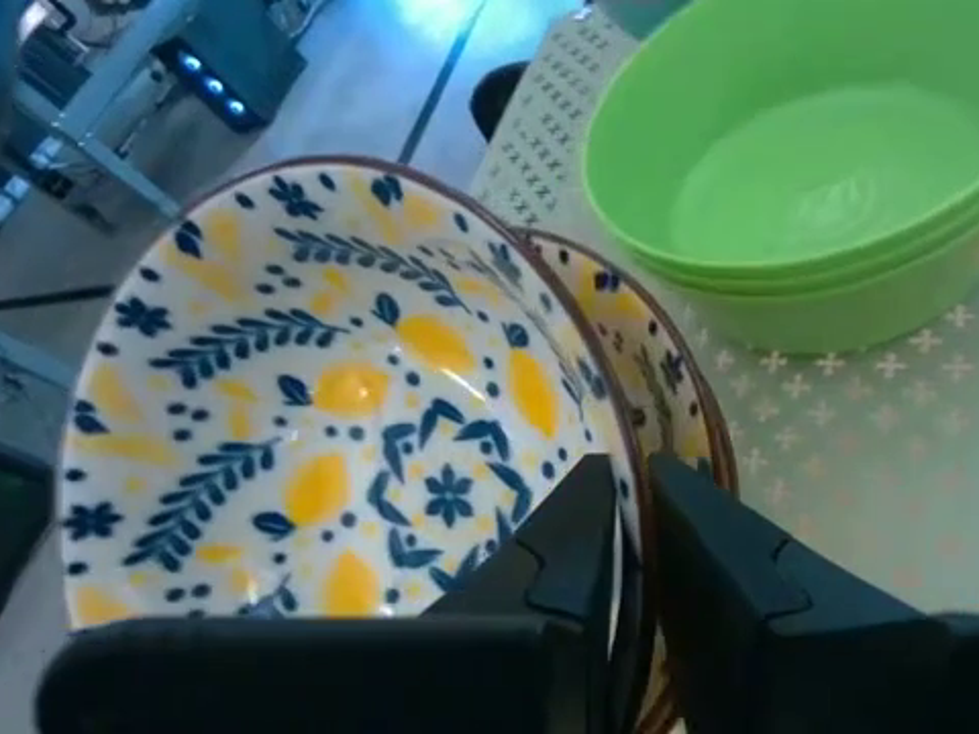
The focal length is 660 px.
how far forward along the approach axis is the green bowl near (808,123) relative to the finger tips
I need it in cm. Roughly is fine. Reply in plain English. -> The forward distance from the fingertips along the tool axis to the green bowl near (808,123) is 13 cm.
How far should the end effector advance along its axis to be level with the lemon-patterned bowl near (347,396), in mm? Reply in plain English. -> Counting only the direction the gripper points, the lemon-patterned bowl near (347,396) is ahead of the jaw tips by 56 mm.
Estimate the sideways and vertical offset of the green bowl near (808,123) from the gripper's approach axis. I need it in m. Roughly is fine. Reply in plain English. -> The sideways and vertical offset from the gripper's axis to the green bowl near (808,123) is 0.06 m to the right and 0.06 m up.
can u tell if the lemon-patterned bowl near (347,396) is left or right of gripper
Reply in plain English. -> The lemon-patterned bowl near (347,396) lies to the gripper's left.
